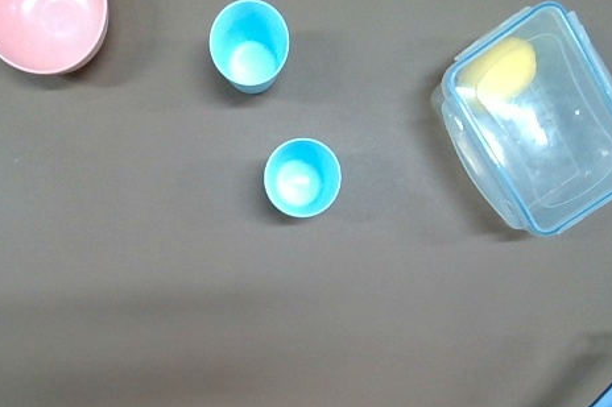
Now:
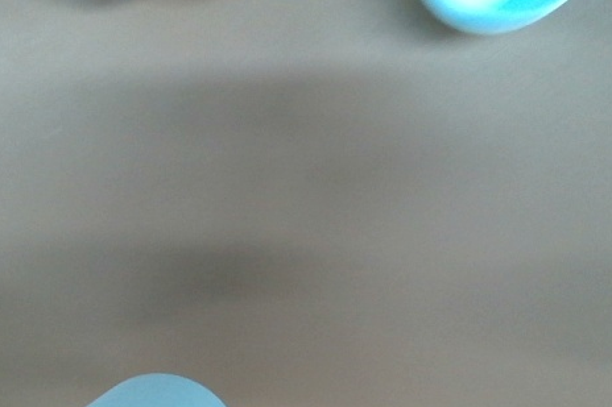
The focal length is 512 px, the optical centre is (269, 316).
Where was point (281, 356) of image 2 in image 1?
[162, 299]
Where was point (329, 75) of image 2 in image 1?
[179, 124]
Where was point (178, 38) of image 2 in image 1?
[95, 106]
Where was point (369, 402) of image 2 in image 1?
[222, 325]
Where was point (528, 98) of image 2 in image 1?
[280, 133]
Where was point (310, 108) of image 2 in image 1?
[170, 142]
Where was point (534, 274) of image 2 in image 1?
[302, 227]
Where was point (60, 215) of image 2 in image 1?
[11, 213]
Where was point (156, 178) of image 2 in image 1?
[79, 185]
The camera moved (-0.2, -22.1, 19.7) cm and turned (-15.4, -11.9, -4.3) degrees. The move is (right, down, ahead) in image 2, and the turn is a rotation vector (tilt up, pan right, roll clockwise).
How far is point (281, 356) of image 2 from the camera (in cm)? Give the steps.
Match in image 1: (162, 299)
Lens distortion: small
Without the rotation = (162, 299) rotated by (15.4, 11.9, 4.3) degrees = (275, 154)
Disparity in y = 154 - 356 = -202 px
Pixels from centre = 154 - 316 = -162 px
Depth = (focal length * move down - pixels from centre * move ahead) / disparity = (512 * (-22.1) - (-162) * 19.7) / (-202) = (-11315.2 - (-3191.4)) / (-202) = -8123.8 / (-202) = 40.2 cm
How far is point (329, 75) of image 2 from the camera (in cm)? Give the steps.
Match in image 1: (179, 124)
Lens distortion: small
Without the rotation = (179, 124) rotated by (15.4, 11.9, 4.3) degrees = (304, -55)
Disparity in y = -55 - 75 = -130 px
Pixels from centre = -55 - 316 = -371 px
Depth = (focal length * move down - pixels from centre * move ahead) / disparity = (512 * (-22.1) - (-371) * 19.7) / (-130) = (-11315.2 - (-7308.7)) / (-130) = -4006.5 / (-130) = 30.8 cm
